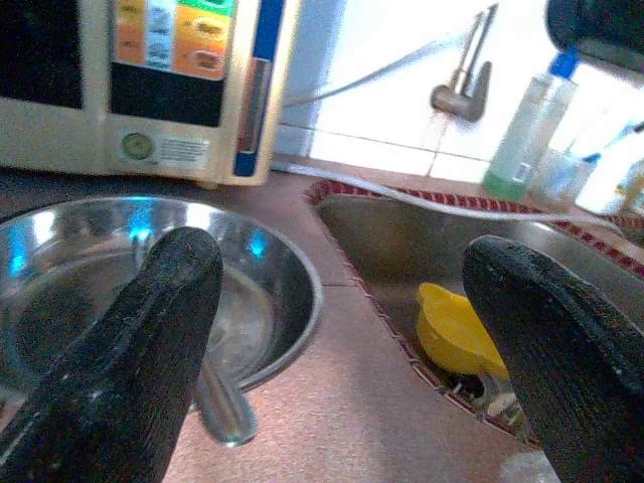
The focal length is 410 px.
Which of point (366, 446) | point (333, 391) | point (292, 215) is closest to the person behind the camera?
point (366, 446)

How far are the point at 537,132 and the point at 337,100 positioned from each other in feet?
0.939

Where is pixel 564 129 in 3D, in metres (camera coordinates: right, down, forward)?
(0.383, -0.179, 0.631)

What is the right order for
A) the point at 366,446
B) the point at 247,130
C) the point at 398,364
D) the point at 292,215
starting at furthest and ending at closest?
the point at 292,215, the point at 247,130, the point at 398,364, the point at 366,446

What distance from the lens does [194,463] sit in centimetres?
15.2

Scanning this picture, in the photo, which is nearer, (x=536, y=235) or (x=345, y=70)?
(x=345, y=70)

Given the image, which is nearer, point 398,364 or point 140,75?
point 398,364

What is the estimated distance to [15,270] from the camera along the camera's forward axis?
19.1 centimetres

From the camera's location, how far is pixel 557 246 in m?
0.561

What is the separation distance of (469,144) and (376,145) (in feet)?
0.509

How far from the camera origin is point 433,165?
58.1 centimetres

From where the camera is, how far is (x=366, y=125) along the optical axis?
0.513m

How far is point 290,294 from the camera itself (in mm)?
229

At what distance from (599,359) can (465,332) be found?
411 millimetres

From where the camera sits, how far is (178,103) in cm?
27.2

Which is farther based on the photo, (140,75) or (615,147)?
(615,147)

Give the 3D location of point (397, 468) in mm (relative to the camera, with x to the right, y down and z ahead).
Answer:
(32, 98, 173)

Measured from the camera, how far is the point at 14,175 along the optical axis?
27.1 cm

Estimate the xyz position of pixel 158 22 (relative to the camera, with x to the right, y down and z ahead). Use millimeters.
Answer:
(-101, -134, 244)

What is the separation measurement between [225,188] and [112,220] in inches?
5.11

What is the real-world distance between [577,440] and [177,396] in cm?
6.9

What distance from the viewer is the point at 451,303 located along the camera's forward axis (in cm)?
48.2

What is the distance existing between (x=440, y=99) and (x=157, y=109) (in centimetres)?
37.2
